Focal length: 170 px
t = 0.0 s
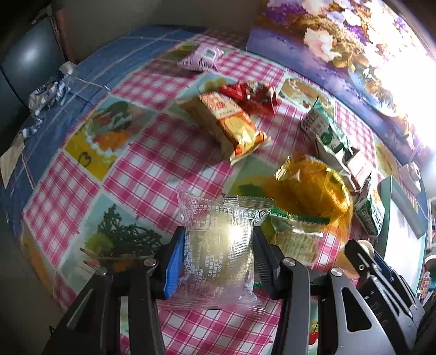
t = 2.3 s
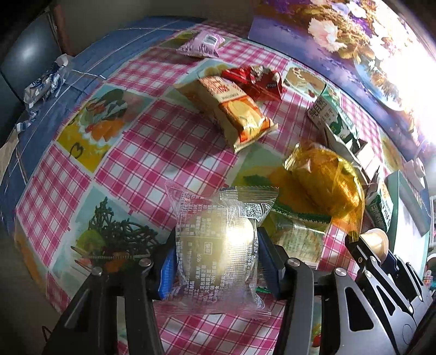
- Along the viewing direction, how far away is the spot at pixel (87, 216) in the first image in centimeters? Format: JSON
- {"result_cm": 14.7}
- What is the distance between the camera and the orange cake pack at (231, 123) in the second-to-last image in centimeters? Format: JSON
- {"result_cm": 15.9}
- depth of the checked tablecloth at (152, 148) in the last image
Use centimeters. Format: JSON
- {"result_cm": 15.9}
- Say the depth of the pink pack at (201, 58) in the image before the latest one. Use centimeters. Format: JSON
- {"result_cm": 20.6}
